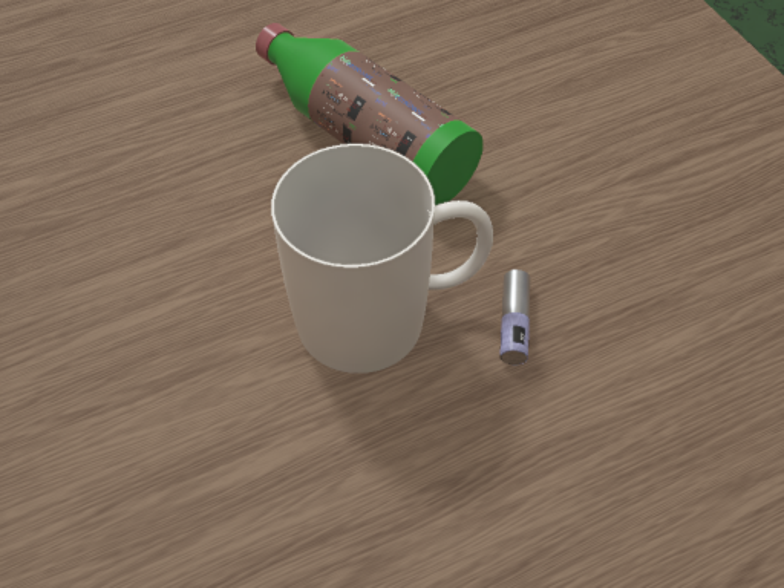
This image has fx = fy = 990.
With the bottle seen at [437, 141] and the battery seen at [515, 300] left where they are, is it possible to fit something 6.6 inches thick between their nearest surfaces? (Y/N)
N.

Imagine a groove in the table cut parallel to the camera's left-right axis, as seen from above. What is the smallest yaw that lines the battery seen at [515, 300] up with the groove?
84 degrees.

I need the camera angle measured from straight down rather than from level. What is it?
36 degrees.

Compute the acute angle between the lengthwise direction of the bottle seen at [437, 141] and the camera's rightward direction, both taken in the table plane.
45 degrees.

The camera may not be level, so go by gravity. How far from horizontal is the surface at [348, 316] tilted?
89 degrees.

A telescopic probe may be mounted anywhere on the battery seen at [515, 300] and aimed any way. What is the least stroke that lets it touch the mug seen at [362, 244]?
1.1 inches.

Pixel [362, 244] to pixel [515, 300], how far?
4.3 inches.

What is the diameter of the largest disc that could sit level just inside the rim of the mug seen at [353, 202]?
3.6 inches.

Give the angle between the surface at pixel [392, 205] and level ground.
89 degrees.

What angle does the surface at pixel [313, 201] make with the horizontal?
89 degrees.

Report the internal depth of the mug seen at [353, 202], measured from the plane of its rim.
4.4 inches.

